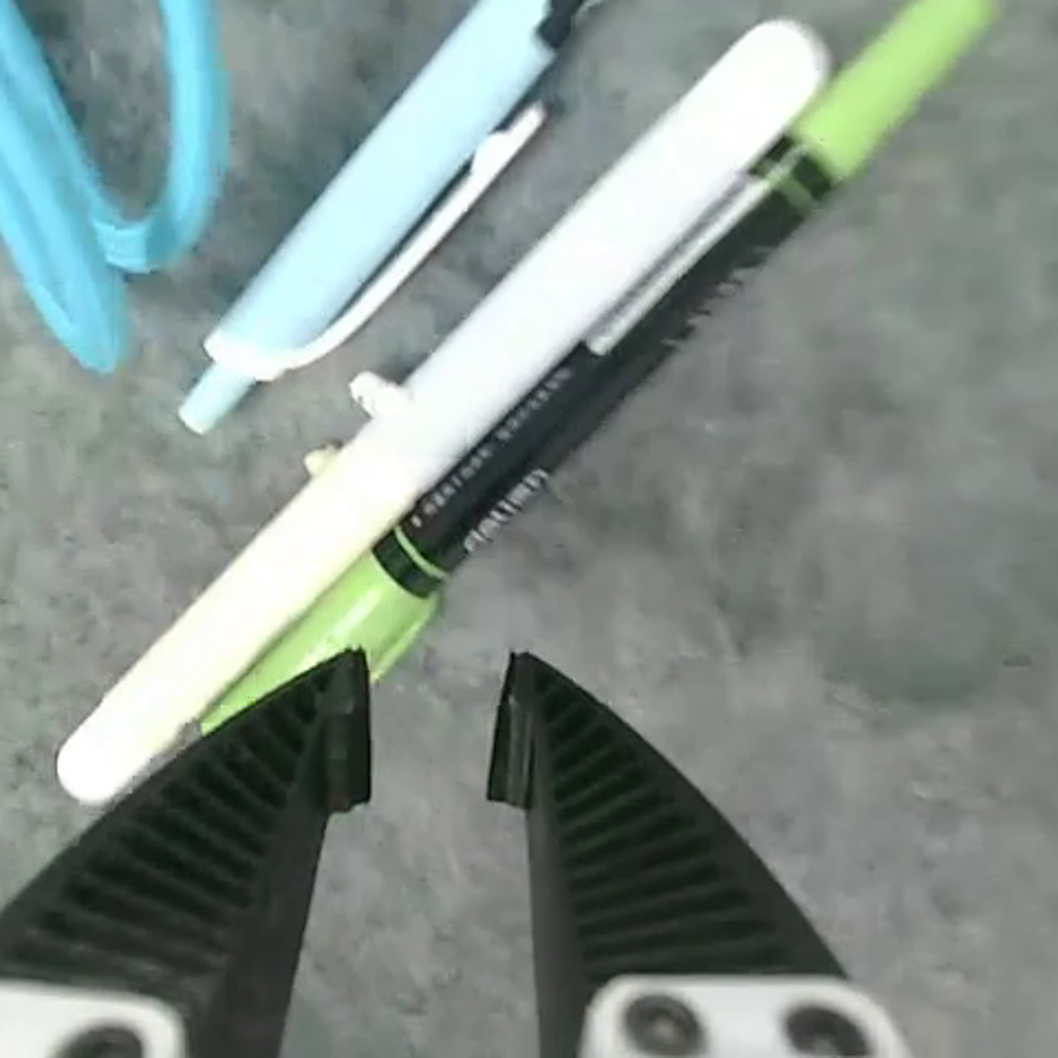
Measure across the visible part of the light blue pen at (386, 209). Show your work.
True span ≈ 1.5 cm
Edge pixels: (340, 171), (432, 246)
Span in pixels = √((432 − 340)² + (246 − 171)²) = 119 px
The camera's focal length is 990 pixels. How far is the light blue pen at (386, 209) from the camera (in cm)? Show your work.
Distance = focal length × true span / span in pixels = 990 × 1.5 / 119 = 12.5 cm
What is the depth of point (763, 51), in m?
0.12
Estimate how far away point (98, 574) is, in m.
0.15
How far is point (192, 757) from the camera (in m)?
0.10
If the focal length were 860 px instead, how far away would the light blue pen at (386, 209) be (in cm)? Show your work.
Distance = focal length × true span / span in pixels = 860 × 1.5 / 119 = 10.8 cm
